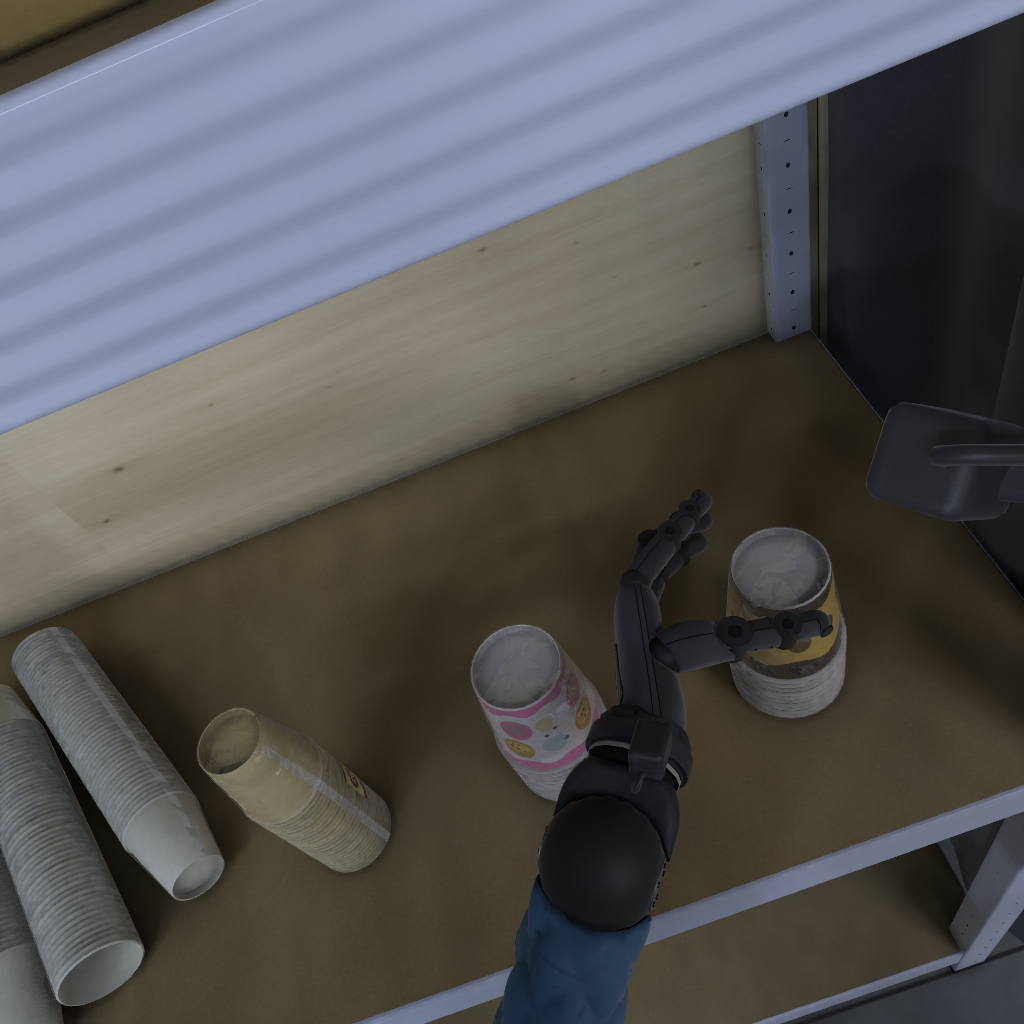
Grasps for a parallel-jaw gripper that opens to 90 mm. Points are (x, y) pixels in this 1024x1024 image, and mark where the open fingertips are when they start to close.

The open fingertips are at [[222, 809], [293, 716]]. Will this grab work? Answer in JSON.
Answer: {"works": true}

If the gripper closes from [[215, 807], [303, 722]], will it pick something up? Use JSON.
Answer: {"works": true}

